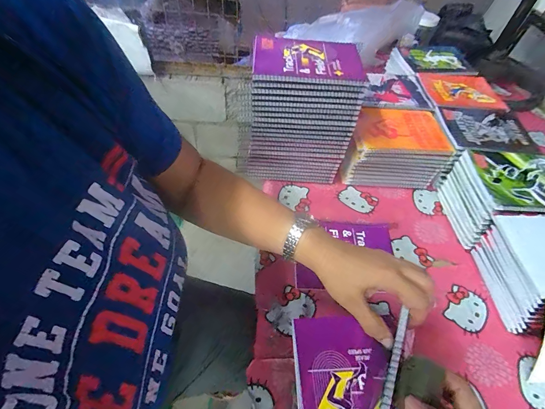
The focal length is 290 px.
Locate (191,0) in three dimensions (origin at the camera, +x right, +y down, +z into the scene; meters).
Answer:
(-0.299, -0.758, 1.092)

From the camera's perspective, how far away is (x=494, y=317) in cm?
52.2

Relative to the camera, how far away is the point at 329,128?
0.57 meters

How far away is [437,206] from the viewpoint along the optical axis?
680mm

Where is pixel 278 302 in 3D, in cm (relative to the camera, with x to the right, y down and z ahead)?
(1.0, 17.1, 51.2)

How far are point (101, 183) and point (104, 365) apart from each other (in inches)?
5.09

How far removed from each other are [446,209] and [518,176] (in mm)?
140

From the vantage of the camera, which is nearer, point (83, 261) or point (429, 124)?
point (83, 261)

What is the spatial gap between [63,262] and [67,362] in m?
0.06

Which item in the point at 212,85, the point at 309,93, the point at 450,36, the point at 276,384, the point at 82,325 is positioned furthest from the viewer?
the point at 212,85

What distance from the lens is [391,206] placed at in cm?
66.9

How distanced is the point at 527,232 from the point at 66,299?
646 mm

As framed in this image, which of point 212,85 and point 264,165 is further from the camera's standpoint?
point 212,85

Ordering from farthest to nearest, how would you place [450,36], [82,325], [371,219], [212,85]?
1. [212,85]
2. [450,36]
3. [371,219]
4. [82,325]

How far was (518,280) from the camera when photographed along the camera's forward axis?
18.71 inches

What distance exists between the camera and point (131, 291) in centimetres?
23.8

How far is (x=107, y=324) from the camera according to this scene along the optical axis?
0.21 metres

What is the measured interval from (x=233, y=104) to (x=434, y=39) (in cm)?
84.8

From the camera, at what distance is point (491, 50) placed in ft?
3.22

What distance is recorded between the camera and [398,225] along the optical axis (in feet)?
2.08

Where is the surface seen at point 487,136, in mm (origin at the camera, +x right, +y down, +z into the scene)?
(486, -153, 663)

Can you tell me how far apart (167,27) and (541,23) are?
53.61 inches
